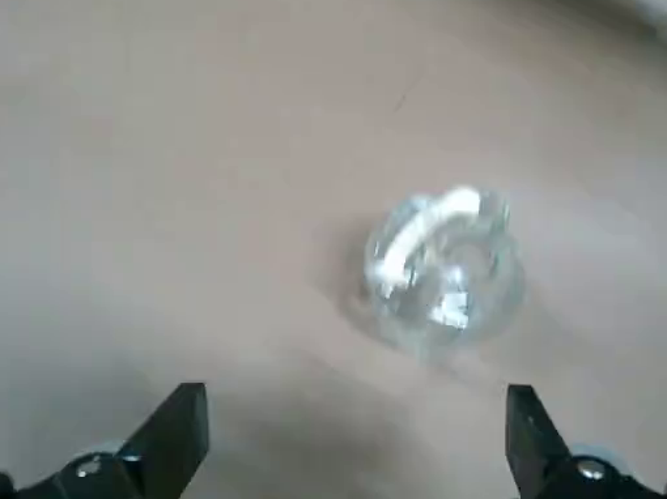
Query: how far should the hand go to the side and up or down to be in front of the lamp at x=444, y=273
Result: 1.4 inches to the right, 0.6 inches up
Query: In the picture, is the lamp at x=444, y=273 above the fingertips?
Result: yes
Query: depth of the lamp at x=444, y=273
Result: 9.9 inches
